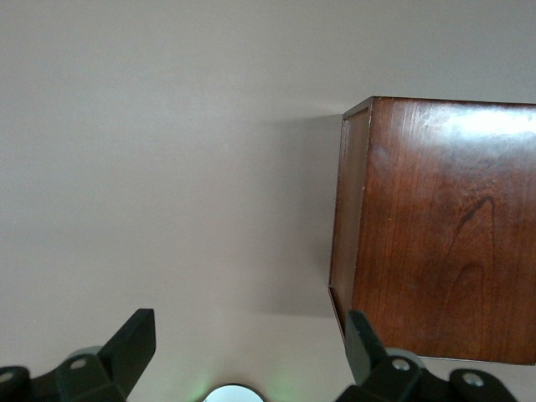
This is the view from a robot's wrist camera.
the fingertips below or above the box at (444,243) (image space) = below
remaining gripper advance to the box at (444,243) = 10in
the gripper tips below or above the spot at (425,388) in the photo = above
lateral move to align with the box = right: 9in
